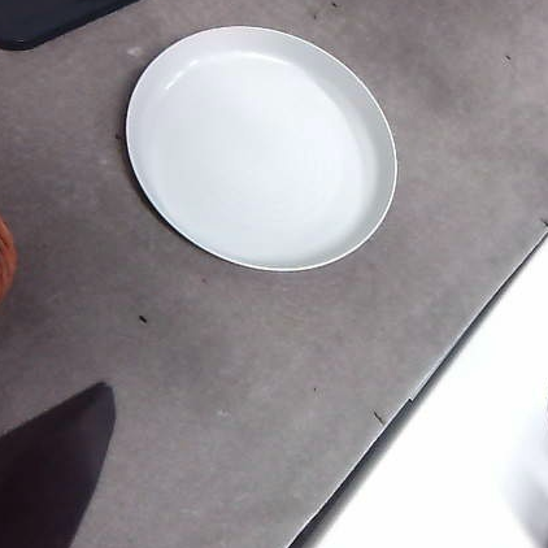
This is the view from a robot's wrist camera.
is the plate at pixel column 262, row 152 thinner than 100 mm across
no
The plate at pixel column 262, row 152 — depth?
Somewhere near 0.414 m.
